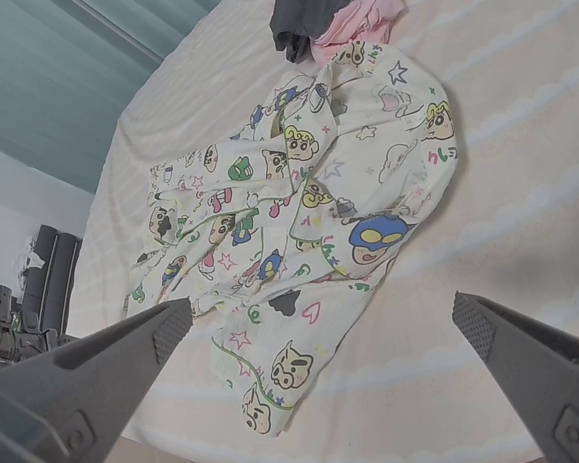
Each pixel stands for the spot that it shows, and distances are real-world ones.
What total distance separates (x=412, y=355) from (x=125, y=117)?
1573mm

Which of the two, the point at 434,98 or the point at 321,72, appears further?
the point at 321,72

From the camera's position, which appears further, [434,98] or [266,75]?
[266,75]

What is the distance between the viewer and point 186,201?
0.472 metres

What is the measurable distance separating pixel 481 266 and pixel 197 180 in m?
0.425

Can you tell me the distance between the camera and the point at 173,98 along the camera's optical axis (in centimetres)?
79.1

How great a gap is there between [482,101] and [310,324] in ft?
0.844

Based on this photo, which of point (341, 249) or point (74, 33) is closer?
point (341, 249)

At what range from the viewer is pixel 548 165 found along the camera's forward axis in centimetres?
15.4

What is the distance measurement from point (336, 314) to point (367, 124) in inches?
7.40

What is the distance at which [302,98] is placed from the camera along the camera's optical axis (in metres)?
0.300

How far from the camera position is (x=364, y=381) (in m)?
0.222

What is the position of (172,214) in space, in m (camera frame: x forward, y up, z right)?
(0.492, 0.025, -0.213)

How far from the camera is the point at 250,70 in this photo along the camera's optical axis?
19.49 inches

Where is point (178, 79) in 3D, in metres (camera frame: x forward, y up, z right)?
(0.842, 0.508, -0.401)

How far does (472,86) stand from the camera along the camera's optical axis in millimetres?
204

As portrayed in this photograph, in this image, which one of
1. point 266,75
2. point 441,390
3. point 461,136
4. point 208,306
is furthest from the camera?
point 266,75

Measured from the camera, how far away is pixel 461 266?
19.2 cm

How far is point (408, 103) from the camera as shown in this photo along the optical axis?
231mm

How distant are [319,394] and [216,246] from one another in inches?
8.88

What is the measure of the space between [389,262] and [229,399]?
0.785ft

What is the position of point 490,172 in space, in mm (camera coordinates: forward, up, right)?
(187, 41, 161)

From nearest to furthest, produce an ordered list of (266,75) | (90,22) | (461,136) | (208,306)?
(461,136)
(208,306)
(266,75)
(90,22)
